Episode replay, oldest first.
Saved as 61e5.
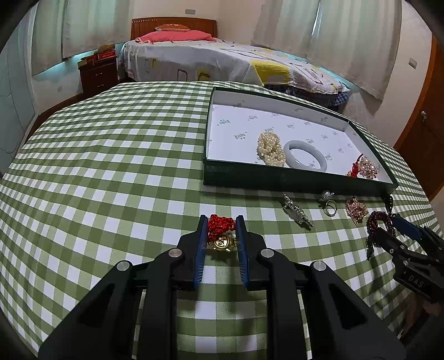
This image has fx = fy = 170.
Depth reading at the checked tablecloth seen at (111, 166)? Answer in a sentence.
The camera sees the checked tablecloth seen at (111, 166) at a depth of 0.171 m.
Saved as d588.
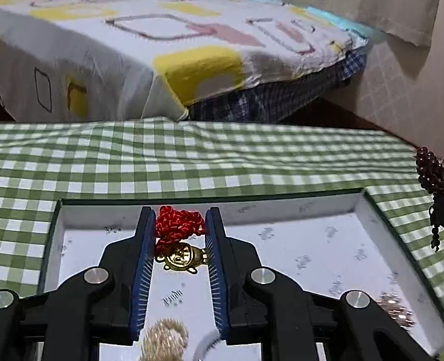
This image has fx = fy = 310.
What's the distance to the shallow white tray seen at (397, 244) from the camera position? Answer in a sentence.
Seen from the camera, the shallow white tray seen at (397, 244) lies at a depth of 0.288 m.
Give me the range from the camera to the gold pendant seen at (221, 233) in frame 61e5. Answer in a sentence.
The distance from the camera to the gold pendant seen at (221, 233) in frame 61e5 is 0.117 m.
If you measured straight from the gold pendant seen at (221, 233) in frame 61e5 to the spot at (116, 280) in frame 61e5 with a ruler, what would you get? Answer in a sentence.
The spot at (116, 280) in frame 61e5 lies at a distance from the gold pendant seen at (221, 233) in frame 61e5 of about 0.079 m.
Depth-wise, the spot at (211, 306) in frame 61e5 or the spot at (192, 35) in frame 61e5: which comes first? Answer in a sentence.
Weighing the spot at (211, 306) in frame 61e5 against the spot at (192, 35) in frame 61e5 for camera distance, the nearer is the spot at (211, 306) in frame 61e5.
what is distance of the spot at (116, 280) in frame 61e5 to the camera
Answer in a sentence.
The spot at (116, 280) in frame 61e5 lies at roughly 0.050 m from the camera.
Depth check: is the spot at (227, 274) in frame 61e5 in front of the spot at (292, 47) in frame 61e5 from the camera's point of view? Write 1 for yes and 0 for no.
1
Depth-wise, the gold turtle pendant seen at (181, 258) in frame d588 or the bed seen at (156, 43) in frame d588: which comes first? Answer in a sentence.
Of the gold turtle pendant seen at (181, 258) in frame d588 and the bed seen at (156, 43) in frame d588, the lower depth value goes to the gold turtle pendant.
